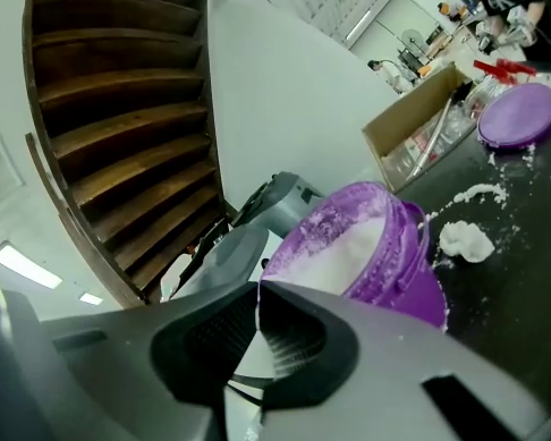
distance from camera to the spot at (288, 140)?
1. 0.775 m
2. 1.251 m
2

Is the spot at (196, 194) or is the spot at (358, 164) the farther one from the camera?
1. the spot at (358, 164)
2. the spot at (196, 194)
2

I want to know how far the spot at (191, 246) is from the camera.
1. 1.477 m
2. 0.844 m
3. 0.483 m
1

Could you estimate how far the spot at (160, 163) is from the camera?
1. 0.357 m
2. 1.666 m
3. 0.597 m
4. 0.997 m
4

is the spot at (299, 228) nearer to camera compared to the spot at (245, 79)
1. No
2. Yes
2

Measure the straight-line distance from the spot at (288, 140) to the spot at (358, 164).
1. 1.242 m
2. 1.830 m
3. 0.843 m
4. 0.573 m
4

